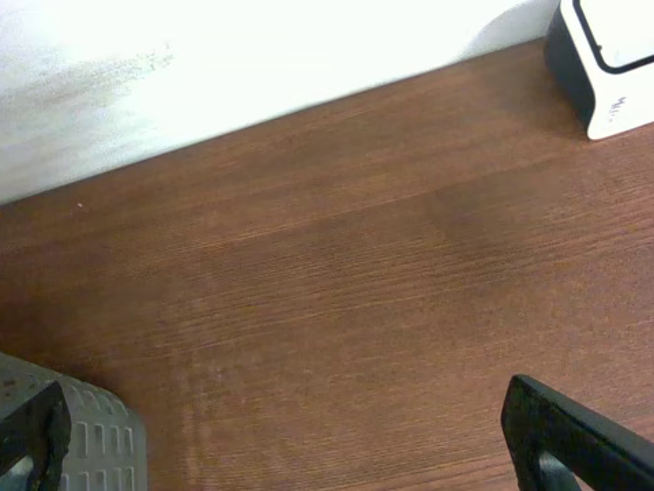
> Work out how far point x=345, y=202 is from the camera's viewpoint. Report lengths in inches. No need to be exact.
19 in
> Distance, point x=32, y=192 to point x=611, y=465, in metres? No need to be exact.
0.67 m
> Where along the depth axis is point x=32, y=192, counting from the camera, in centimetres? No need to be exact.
56 cm
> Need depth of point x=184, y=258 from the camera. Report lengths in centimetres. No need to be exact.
48 cm
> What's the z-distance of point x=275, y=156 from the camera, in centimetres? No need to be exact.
51 cm
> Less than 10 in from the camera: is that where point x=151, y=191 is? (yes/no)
No
